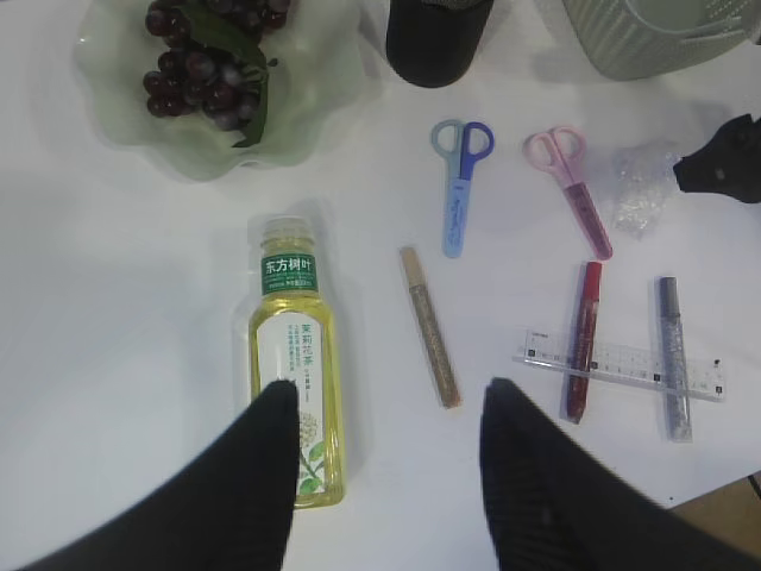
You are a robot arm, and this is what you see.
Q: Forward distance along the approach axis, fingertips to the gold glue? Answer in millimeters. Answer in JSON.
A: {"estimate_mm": 306}
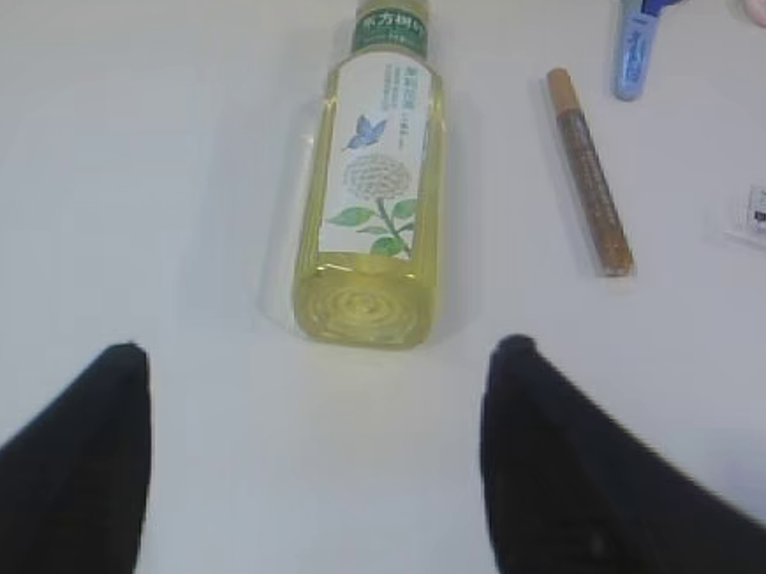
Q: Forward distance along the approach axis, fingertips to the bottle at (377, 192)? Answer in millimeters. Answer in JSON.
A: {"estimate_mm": 234}
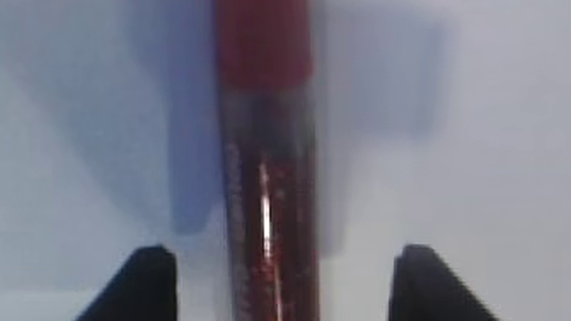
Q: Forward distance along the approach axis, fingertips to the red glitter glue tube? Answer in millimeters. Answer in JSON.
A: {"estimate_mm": 5}
